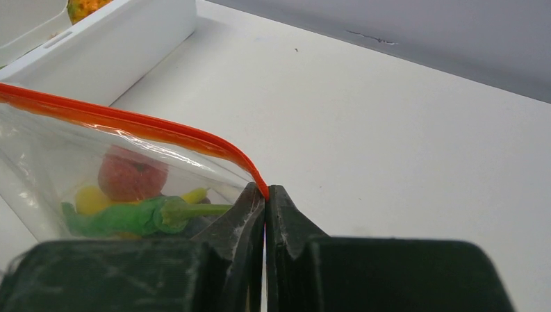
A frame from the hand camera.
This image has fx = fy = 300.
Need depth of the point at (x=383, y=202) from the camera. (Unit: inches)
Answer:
14.6
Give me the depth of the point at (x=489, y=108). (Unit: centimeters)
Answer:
46.5
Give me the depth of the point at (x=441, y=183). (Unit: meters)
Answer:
0.387
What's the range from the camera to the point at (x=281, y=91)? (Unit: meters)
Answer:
0.498
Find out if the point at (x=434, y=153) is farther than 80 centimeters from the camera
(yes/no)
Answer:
no
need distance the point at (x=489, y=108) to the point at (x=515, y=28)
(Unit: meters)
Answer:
0.126
